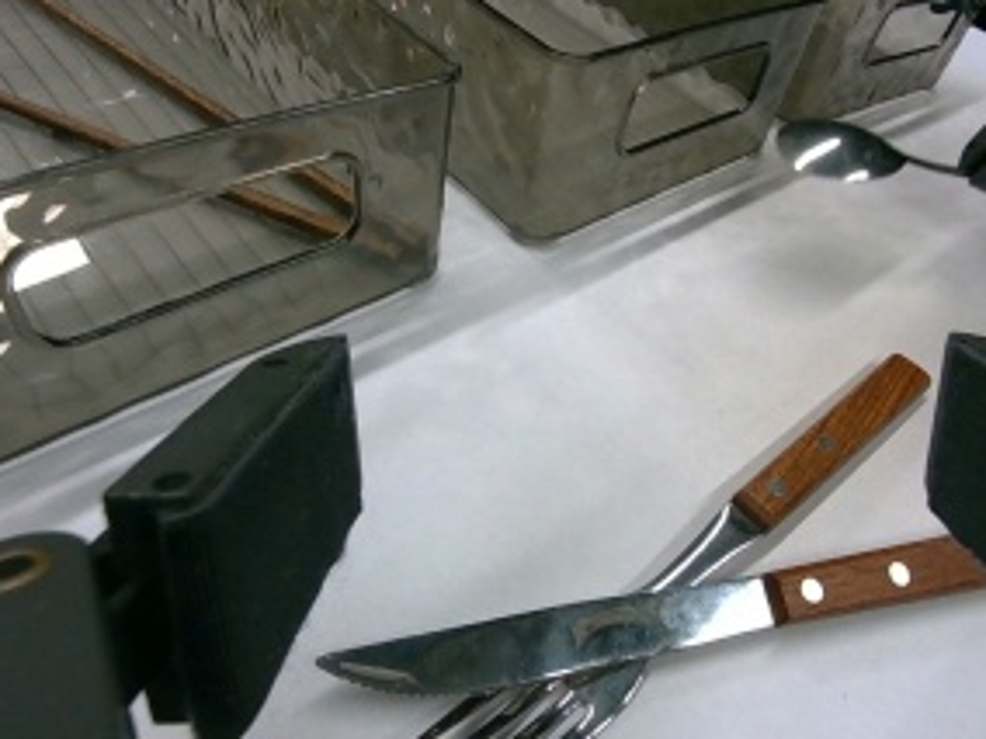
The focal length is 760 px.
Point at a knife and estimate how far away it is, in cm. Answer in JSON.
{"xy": [543, 643], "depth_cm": 17.0}
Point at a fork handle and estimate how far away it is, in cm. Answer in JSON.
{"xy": [869, 407], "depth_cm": 23.9}
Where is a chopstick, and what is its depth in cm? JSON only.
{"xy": [53, 119], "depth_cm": 26.5}
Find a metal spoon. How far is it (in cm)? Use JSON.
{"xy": [828, 147], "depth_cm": 27.3}
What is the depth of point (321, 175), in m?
0.271
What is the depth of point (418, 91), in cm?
19.8
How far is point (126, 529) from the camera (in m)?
0.063
